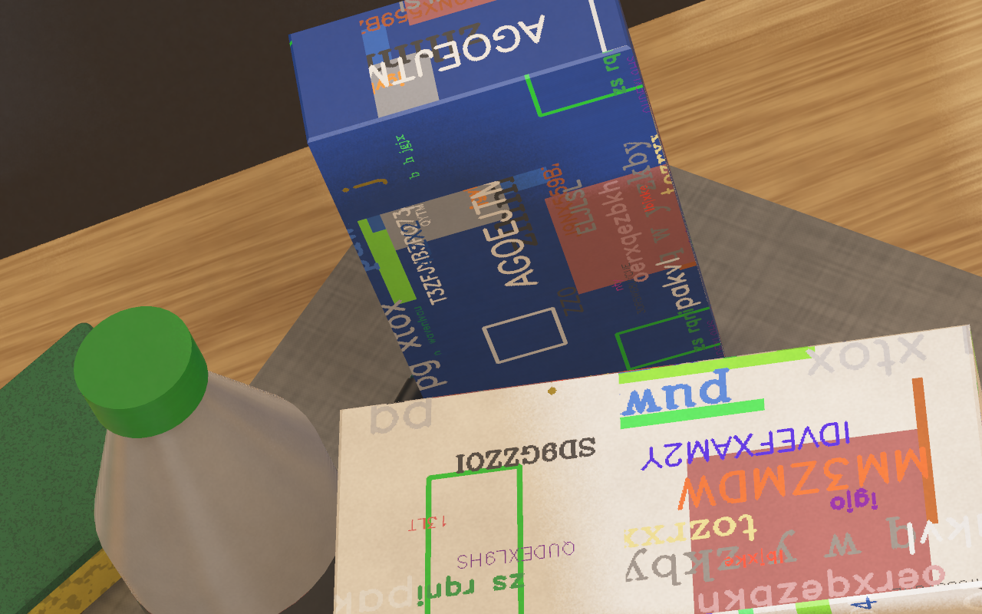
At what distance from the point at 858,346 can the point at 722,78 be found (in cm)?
37.4

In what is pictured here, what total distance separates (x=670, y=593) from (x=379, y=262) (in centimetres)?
23.4

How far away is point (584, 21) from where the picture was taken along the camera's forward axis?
0.77 m

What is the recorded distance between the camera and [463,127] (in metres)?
0.77

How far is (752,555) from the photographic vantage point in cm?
59.4

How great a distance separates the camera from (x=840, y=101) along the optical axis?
0.96 m

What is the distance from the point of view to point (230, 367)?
959 mm

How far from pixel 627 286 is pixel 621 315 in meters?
0.01

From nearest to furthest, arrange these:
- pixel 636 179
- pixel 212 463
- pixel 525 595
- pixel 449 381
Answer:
1. pixel 525 595
2. pixel 212 463
3. pixel 636 179
4. pixel 449 381

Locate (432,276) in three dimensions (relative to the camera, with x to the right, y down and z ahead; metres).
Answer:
(-0.016, -0.008, 0.816)

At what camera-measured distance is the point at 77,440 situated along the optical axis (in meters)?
0.92

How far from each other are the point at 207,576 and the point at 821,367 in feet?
0.64

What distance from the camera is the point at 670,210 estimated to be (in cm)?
81.1

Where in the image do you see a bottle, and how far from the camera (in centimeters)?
(204, 478), 72.6 centimeters

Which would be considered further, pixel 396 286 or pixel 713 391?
pixel 396 286

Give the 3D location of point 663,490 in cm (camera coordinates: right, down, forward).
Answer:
(3.6, 3.8, 60.8)

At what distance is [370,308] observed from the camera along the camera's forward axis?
95.9cm

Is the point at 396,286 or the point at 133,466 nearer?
the point at 133,466
